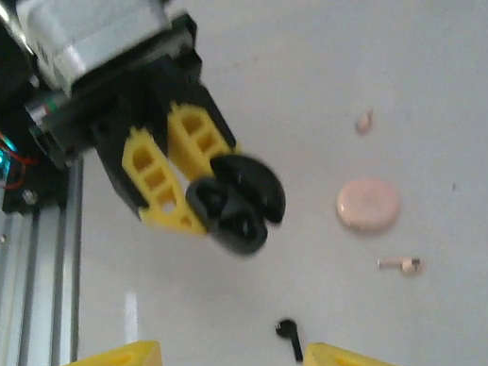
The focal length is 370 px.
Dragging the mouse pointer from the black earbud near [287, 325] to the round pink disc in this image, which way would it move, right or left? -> right
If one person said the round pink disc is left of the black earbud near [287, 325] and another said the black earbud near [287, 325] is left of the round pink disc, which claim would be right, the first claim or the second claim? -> the second claim
